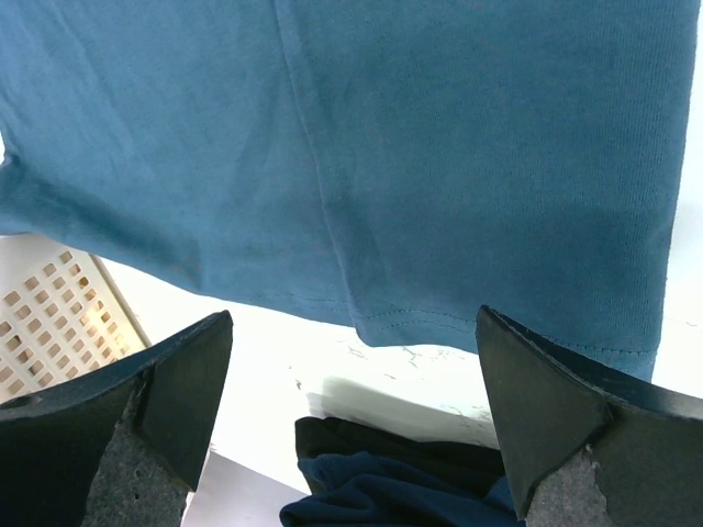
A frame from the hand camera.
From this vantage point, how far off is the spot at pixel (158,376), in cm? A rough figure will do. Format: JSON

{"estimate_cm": 9}

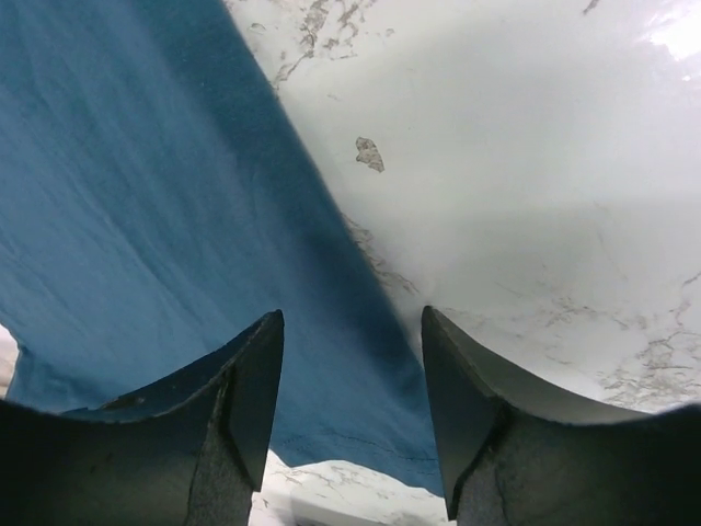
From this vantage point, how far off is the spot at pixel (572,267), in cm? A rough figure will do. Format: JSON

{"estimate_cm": 12}

